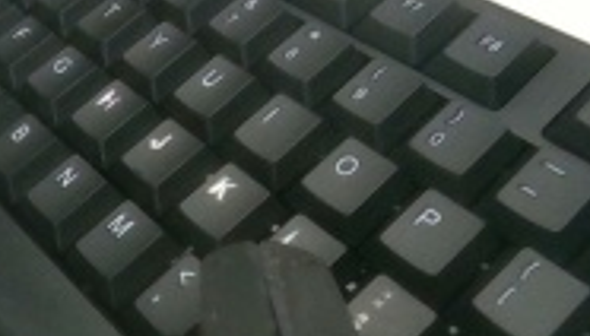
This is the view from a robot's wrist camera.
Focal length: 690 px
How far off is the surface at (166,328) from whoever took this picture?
The depth of the surface at (166,328) is 4.6 in.

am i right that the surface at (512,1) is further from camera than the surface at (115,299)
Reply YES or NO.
YES.

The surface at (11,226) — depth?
The surface at (11,226) has a depth from the camera of 5.4 in.

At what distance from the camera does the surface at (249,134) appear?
From the viewpoint of this photo, the surface at (249,134) is 5.5 in away.

